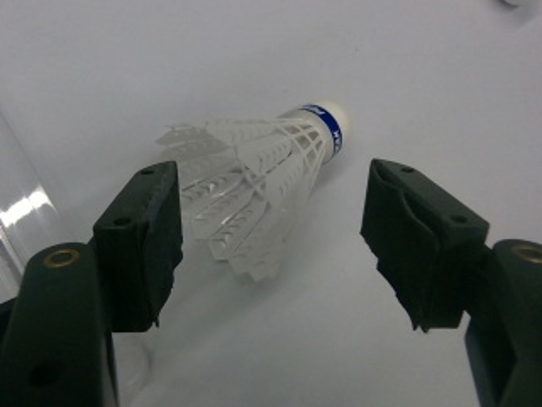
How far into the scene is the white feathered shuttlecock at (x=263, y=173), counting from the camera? 12.8 cm
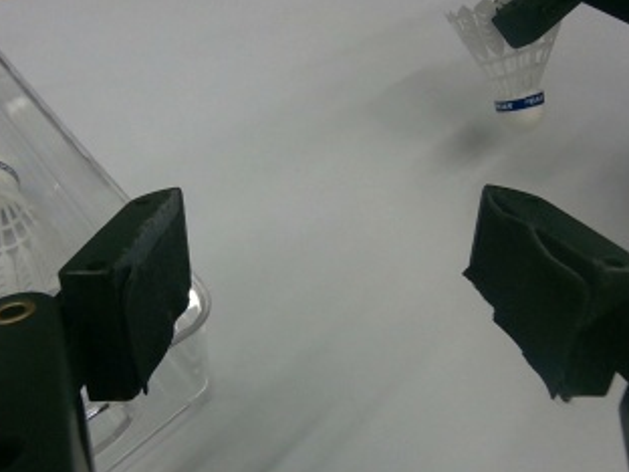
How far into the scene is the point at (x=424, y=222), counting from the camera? 26.2 cm
